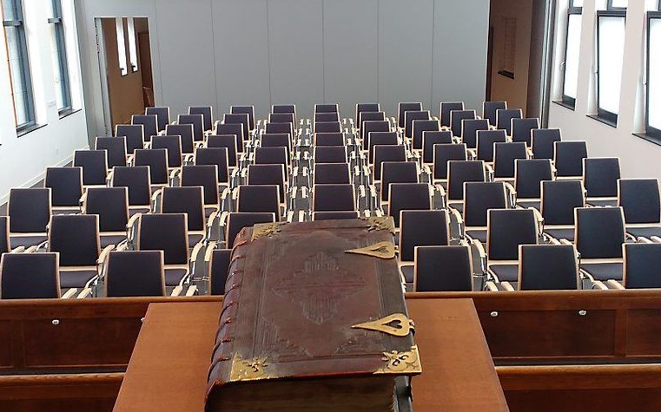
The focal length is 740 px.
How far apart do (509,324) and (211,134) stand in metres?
7.47

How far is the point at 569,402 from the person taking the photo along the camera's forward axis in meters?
2.64

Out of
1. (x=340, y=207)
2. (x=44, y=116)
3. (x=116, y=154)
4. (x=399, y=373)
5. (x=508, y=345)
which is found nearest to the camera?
(x=399, y=373)

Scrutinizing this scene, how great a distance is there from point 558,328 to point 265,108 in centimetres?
1129

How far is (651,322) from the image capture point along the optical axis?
3.95m

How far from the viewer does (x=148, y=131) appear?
1150 centimetres

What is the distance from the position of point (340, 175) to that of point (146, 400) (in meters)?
6.30

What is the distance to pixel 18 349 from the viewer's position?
3876 millimetres

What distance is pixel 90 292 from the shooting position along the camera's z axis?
18.6 ft

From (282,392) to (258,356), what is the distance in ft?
0.26

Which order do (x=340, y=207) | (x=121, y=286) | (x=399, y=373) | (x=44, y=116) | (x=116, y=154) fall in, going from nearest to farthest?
(x=399, y=373) → (x=121, y=286) → (x=340, y=207) → (x=116, y=154) → (x=44, y=116)

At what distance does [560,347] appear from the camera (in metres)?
3.98

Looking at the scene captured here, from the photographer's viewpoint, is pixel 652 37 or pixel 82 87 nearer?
pixel 652 37

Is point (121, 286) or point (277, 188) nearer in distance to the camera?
point (121, 286)

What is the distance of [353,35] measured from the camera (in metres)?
14.4

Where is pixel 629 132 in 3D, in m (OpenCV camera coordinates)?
(4.08, -1.01, 10.38)

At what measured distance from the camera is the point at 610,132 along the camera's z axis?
11042mm

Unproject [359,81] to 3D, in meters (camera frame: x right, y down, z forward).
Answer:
(0.56, -2.46, 14.69)

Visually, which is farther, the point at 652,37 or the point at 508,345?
the point at 652,37

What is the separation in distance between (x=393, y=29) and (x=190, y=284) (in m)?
9.56

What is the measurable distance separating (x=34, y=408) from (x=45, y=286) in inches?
102

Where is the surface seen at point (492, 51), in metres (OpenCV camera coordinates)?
(4.12, -3.96, 19.21)

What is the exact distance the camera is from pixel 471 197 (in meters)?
7.00
